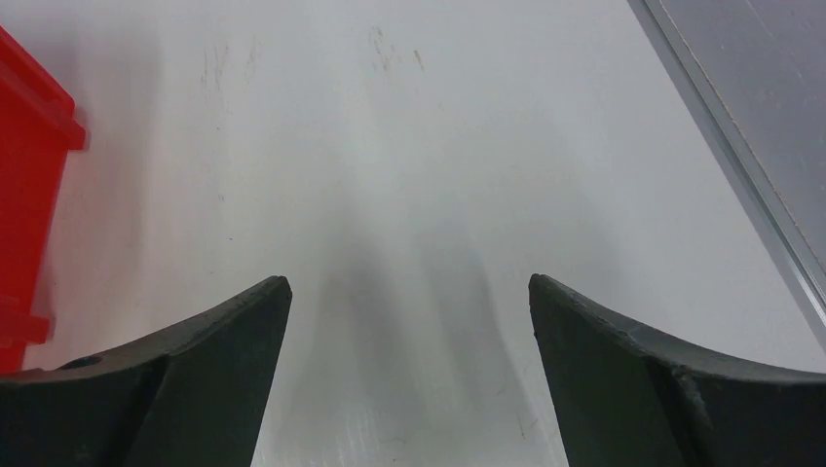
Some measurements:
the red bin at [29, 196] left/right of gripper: left
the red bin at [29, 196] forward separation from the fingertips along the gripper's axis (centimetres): 4
